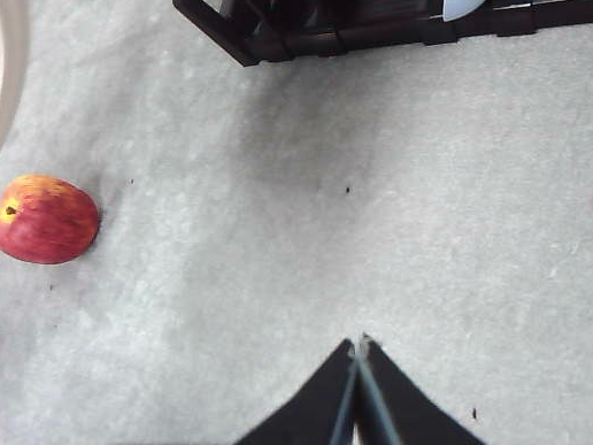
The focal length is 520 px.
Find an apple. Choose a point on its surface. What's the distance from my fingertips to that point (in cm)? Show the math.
Where the fingertips would meet: pixel (368, 374), depth ≈ 12.3 cm
Apple: pixel (47, 220), depth ≈ 40.6 cm
Ahead = object depth - fingertip depth = 40.6 - 12.3 = 28.3 cm
Right of the fingertips ≈ -24.8 cm
Down from the fingertips ≈ -5.3 cm
Total distance = sqrt(ahead^2 + right^2 + down^2) = sqrt(28.3^2 + (-24.8)^2 + (-5.3)^2) = 38.0 cm
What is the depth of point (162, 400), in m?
0.381
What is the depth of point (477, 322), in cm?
29.7
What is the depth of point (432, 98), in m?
0.345
